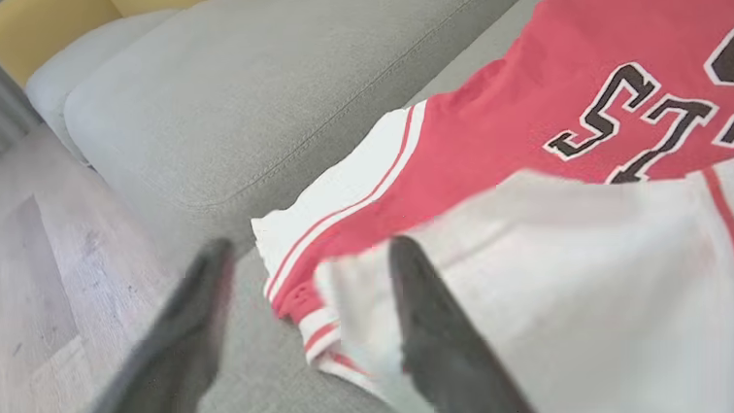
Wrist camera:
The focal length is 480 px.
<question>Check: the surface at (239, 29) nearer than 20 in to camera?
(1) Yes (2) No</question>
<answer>(2)</answer>
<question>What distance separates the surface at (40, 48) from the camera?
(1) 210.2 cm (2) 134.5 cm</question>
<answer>(1)</answer>
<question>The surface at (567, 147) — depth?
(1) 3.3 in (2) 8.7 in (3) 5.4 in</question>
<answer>(2)</answer>
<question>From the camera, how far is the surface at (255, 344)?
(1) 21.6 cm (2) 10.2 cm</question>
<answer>(1)</answer>
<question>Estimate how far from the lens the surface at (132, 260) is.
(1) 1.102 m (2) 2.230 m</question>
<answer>(1)</answer>
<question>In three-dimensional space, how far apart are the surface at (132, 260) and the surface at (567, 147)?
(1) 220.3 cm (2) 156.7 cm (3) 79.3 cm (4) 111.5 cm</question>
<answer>(4)</answer>
